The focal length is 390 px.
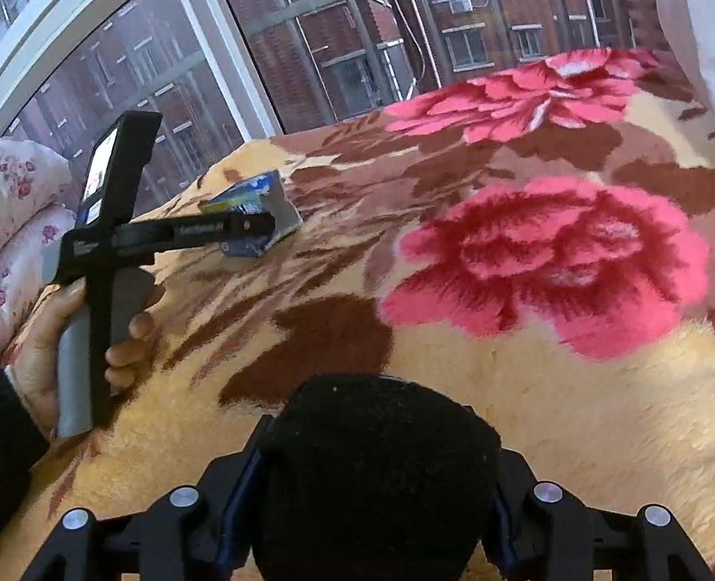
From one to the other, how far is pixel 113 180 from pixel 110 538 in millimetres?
212

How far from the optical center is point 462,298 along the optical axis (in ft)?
0.67

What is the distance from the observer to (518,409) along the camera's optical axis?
14.4 centimetres

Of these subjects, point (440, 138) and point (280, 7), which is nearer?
point (440, 138)

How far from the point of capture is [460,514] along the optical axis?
69 millimetres

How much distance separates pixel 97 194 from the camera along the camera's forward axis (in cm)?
20.4

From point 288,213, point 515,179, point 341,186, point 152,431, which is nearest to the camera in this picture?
point 152,431

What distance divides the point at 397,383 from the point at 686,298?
0.17 metres

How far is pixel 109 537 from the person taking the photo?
58mm

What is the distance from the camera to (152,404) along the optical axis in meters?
0.23

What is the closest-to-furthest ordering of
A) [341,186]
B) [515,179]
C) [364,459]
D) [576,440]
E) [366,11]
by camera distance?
[364,459]
[576,440]
[515,179]
[341,186]
[366,11]

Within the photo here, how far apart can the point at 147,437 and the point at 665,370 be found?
0.929ft

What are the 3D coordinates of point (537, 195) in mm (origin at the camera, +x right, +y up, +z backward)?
(128, 71, -253)

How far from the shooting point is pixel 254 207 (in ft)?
0.97

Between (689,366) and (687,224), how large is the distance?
11.9 cm

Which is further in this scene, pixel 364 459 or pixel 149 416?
pixel 149 416

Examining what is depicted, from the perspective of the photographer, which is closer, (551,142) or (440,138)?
(551,142)

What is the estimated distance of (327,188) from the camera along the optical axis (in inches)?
15.26

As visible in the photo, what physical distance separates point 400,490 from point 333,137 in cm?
51.7

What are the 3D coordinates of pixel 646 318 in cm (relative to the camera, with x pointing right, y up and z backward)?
(14.0, -1.0, -15.1)

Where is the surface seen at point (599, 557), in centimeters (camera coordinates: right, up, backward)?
(5.0, -5.3, -5.4)

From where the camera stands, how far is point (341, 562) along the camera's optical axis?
2.69 inches

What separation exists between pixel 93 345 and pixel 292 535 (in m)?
0.21
